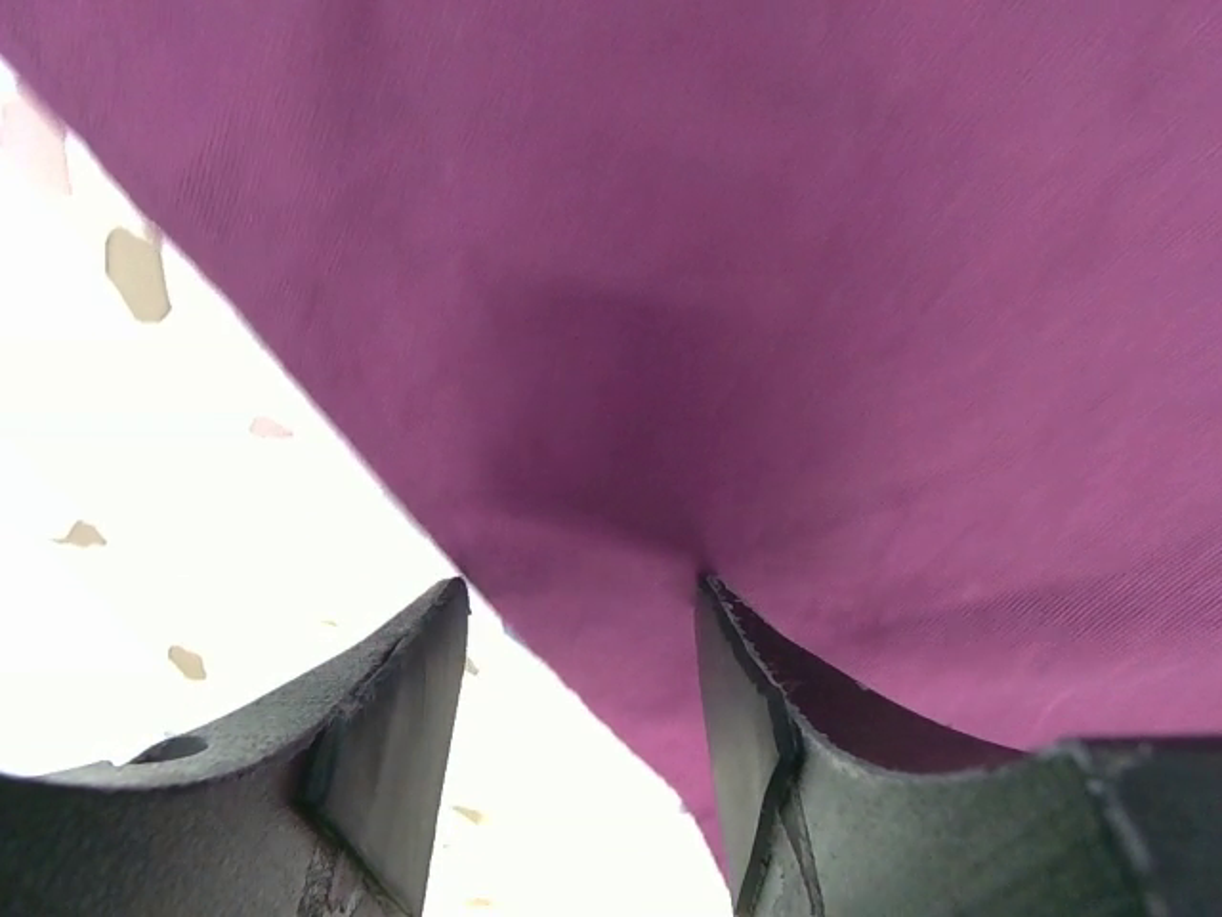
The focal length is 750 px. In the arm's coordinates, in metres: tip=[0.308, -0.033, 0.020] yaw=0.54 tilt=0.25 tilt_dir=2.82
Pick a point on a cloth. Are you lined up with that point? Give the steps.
Cloth: pixel (808, 300)
Going straight down, the gripper lands at: (588, 564)
Gap right in the picture ≈ 0.035 m
Gap up in the picture ≈ 0.062 m
Picture right, in the arm's axes = (cos(yaw), sin(yaw)) = (cos(0.54), sin(0.54)) = (0.858, 0.514)
Picture up, in the arm's axes = (-sin(yaw), cos(yaw)) = (-0.514, 0.858)
Move = gap right × picture right + gap up × picture up = 0.035 × (0.858, 0.514) + 0.062 × (-0.514, 0.858) = (-0.002, 0.071) m
Goal = tip + move = (0.308, -0.033) + (-0.002, 0.071) = (0.306, 0.038) m
Distance to move = √((-0.002)² + 0.071²) = 0.071 m
Lined up (within 0.02 m)? 0.071 ≥ 0.02, so no
